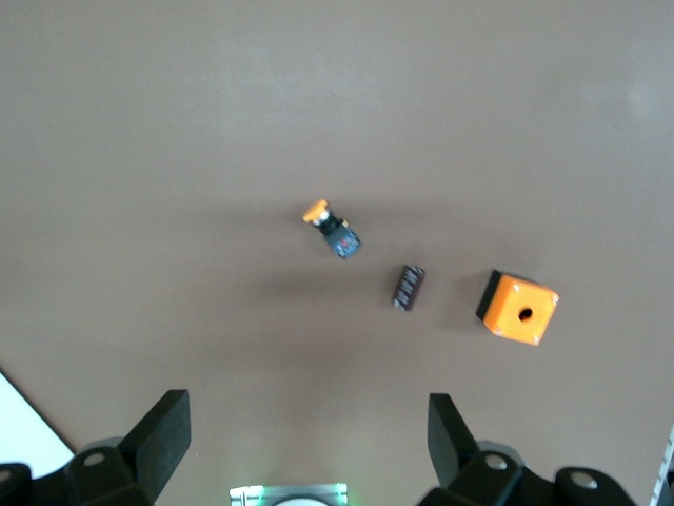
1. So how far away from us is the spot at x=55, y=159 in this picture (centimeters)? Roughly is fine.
Estimated at 52 centimeters.
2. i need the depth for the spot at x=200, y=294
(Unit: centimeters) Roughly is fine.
58 centimeters from the camera.
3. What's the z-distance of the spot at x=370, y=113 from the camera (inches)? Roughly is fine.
The depth is 21 inches.
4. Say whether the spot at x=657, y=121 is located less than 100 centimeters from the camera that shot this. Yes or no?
Yes
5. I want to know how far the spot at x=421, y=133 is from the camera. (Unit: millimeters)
Maybe 541 millimeters.
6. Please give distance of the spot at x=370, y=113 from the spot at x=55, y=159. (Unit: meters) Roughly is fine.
Somewhere around 0.41 meters.
